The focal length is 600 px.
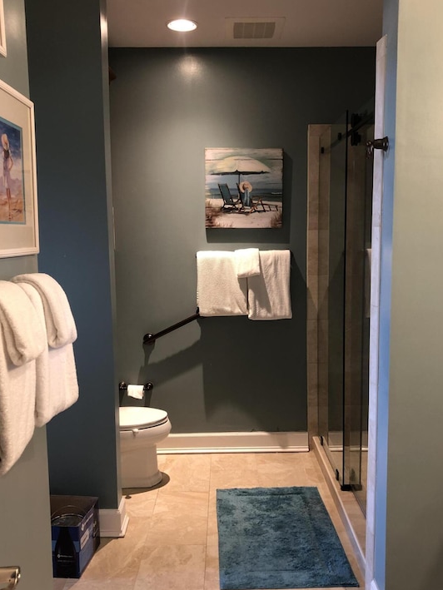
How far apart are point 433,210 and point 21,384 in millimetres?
1412

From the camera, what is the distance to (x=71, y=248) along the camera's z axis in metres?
2.76

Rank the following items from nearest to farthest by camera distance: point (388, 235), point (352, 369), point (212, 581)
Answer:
1. point (388, 235)
2. point (212, 581)
3. point (352, 369)

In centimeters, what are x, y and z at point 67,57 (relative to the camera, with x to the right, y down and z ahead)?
(-68, -106, 270)

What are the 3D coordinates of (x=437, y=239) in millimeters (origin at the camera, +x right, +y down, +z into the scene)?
(723, -186, 2003)

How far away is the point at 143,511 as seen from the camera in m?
3.13

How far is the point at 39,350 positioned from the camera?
133 centimetres

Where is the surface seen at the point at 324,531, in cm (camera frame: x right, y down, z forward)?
(50, 115, 287)

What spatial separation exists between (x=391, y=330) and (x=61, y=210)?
1.58m

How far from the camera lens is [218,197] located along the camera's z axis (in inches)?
147

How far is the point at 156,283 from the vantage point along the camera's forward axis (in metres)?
3.82

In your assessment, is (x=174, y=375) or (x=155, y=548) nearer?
(x=155, y=548)

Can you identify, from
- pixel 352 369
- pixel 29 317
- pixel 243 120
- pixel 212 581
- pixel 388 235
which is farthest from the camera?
pixel 243 120

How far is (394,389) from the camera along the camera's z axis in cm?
205

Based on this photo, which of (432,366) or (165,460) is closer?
(432,366)

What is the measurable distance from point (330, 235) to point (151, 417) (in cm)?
151

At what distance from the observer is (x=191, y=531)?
290 centimetres

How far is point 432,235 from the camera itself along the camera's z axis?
6.56 ft

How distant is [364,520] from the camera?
9.04 ft

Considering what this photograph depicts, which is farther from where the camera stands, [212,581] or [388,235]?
[212,581]

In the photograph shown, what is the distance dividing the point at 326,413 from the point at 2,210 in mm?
2783

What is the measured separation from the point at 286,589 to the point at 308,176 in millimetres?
2390

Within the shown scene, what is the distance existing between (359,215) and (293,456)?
5.65 feet
